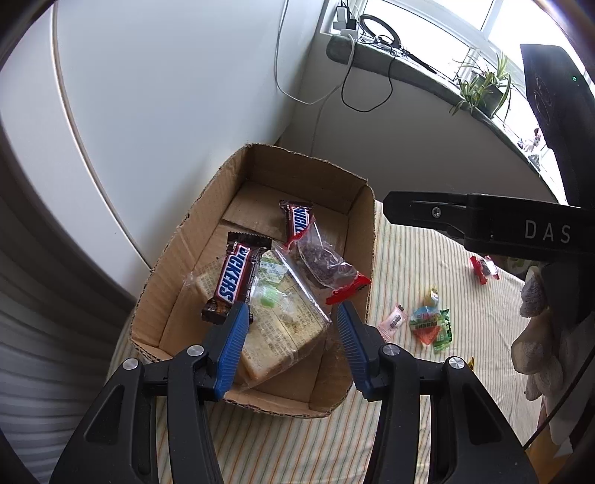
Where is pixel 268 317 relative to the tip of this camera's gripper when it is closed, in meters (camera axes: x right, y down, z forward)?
(-0.019, 0.021, 0.047)

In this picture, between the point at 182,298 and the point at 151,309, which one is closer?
the point at 151,309

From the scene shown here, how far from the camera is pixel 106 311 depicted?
0.512 ft

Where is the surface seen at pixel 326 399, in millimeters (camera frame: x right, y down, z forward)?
(27, 124, 157)

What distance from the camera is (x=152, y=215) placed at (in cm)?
19.5

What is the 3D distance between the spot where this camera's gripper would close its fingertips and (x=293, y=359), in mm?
68

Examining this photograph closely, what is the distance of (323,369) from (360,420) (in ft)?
0.247

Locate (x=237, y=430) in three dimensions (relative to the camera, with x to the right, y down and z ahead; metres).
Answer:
(-0.051, 0.167, 0.155)

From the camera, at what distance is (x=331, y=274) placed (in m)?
0.199

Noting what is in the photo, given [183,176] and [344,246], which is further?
[344,246]

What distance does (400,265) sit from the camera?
289 millimetres

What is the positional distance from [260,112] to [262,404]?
0.431m

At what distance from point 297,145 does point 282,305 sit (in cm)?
65.2

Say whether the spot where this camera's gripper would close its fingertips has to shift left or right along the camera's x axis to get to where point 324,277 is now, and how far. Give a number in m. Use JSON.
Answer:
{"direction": "right", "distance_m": 0.027}

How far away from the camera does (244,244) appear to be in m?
0.195

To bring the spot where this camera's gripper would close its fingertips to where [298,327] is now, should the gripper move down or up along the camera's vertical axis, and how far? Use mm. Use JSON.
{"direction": "down", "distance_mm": 32}

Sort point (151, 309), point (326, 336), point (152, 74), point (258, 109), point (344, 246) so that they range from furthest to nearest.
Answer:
1. point (258, 109)
2. point (344, 246)
3. point (326, 336)
4. point (151, 309)
5. point (152, 74)

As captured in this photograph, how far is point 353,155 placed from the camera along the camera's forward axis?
671mm

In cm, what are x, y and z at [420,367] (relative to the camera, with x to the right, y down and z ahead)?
(4.8, 4.5, 6.8)

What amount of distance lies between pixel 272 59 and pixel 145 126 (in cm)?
28.3

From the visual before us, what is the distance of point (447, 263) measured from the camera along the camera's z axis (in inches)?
12.36

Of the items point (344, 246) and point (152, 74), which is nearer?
point (152, 74)

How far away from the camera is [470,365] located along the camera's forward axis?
0.709ft

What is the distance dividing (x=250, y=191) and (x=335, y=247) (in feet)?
0.433

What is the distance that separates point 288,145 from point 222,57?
566 mm

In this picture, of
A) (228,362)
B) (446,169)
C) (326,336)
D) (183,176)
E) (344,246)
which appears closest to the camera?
(228,362)

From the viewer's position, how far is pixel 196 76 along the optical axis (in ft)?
0.520
